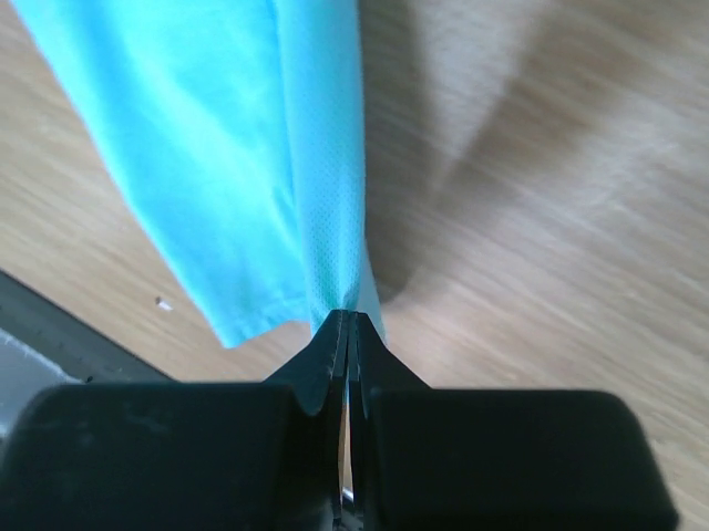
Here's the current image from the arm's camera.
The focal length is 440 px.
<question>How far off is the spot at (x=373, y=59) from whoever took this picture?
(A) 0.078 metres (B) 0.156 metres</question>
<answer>(B)</answer>
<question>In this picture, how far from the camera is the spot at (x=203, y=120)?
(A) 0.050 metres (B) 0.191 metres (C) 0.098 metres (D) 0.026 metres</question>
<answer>(B)</answer>
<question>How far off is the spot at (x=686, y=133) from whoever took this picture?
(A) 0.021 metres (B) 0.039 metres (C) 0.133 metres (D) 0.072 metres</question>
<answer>(C)</answer>
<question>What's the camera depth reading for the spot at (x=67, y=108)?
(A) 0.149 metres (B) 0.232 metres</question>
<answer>(B)</answer>
